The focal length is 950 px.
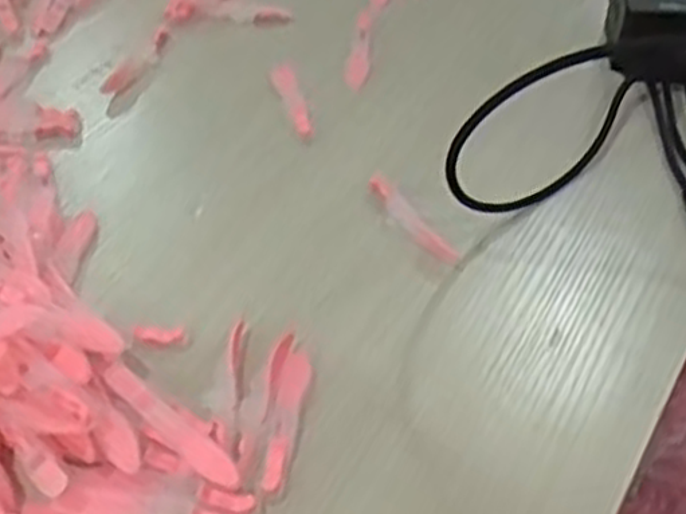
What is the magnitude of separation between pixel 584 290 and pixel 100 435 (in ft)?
0.790

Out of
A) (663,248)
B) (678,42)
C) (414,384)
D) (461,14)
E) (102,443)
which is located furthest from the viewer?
(461,14)

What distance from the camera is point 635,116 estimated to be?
0.575 meters

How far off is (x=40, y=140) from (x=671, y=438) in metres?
0.633

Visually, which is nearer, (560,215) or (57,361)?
(57,361)

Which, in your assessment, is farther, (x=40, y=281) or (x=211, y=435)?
(x=40, y=281)

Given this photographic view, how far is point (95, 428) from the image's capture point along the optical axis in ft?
1.304

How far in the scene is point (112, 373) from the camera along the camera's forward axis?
1.384 ft

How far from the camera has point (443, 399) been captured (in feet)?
1.426

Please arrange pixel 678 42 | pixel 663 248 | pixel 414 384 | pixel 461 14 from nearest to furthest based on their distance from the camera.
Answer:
pixel 414 384 → pixel 663 248 → pixel 678 42 → pixel 461 14

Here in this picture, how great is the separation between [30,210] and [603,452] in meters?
0.313

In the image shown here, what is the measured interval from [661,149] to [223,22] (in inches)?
11.92

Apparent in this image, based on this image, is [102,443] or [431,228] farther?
[431,228]

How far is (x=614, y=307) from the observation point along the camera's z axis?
18.30 inches

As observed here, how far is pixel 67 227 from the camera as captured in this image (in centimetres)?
50.7

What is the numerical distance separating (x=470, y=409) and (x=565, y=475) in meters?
0.052

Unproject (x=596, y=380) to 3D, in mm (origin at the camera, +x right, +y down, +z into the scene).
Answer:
(116, 57, 433)

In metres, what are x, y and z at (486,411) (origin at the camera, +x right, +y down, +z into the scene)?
(0.065, 0.070, 0.429)

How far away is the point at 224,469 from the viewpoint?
392 millimetres

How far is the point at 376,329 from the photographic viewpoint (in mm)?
462

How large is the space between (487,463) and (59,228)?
0.830 ft

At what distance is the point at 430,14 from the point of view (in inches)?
26.42

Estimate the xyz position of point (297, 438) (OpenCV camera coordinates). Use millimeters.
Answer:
(-20, 79, 413)
